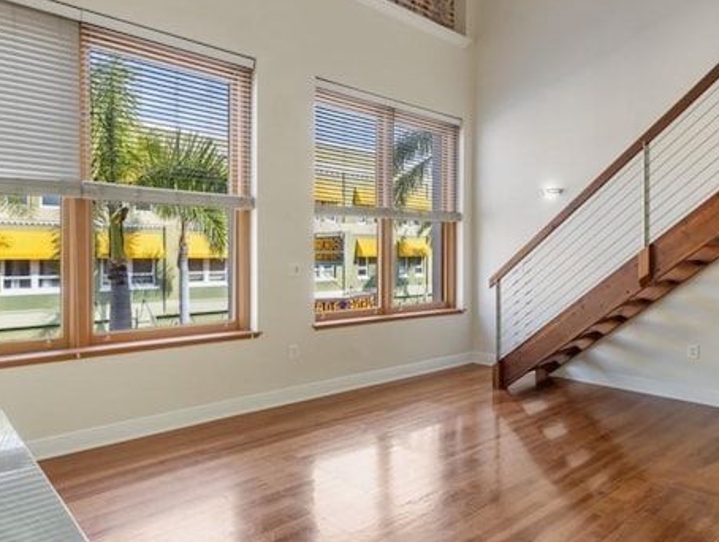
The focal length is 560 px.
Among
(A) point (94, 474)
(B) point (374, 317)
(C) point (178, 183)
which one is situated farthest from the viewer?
(B) point (374, 317)

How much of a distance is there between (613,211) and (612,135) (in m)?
0.72

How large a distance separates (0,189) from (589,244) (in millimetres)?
4803

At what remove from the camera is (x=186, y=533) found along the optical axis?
8.47ft

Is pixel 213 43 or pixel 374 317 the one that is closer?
pixel 213 43

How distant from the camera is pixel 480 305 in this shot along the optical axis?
250 inches

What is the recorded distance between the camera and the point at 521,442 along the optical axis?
149 inches

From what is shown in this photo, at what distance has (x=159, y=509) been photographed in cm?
281

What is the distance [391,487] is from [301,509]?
1.78 feet

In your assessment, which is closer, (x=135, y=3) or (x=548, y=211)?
(x=135, y=3)

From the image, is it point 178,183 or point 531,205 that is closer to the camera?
point 178,183

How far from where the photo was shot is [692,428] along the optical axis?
4075 mm

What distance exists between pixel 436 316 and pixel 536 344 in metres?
1.33

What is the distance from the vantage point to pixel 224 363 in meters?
4.32

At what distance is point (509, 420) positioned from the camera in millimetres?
4278

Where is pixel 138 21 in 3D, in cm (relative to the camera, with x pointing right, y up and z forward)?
(-151, 170, 377)

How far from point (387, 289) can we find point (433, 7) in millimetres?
3119

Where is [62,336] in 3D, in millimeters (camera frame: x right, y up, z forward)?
(-1960, -433, 3672)

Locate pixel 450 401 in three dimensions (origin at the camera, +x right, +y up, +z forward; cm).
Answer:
(78, -112, 480)

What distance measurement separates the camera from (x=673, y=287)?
474 cm

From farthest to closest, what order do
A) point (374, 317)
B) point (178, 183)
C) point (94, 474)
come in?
point (374, 317) > point (178, 183) > point (94, 474)

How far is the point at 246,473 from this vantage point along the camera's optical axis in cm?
325

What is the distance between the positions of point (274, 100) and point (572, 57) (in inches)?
118
